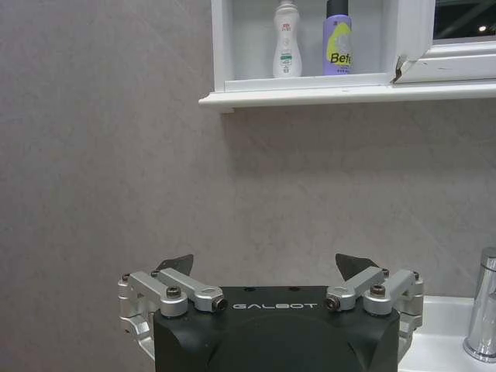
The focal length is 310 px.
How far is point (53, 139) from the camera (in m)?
0.67
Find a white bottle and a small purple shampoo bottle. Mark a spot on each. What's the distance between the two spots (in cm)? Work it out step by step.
White bottle: pixel (287, 66), depth ≈ 50.9 cm
Small purple shampoo bottle: pixel (336, 46), depth ≈ 48.3 cm
Offset across the image ≈ 7.9 cm
Depth offset = 50.9 − 48.3 = 2.6 cm
Total distance = √(offset across the image² + depth offset²) = √(7.9² + 2.6²) = 8.3 cm
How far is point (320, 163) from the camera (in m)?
0.59
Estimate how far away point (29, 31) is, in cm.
63.9
